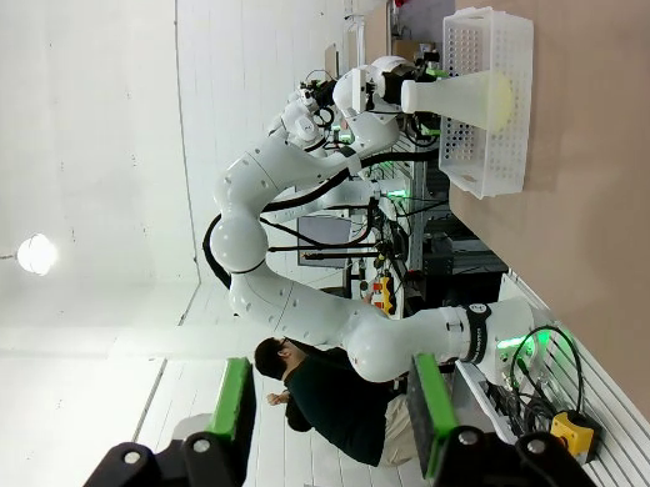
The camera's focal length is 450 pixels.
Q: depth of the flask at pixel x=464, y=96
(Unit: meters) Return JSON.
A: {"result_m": 0.69}
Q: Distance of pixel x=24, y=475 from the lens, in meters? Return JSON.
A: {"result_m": 2.19}
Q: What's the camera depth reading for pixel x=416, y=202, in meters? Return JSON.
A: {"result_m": 1.93}
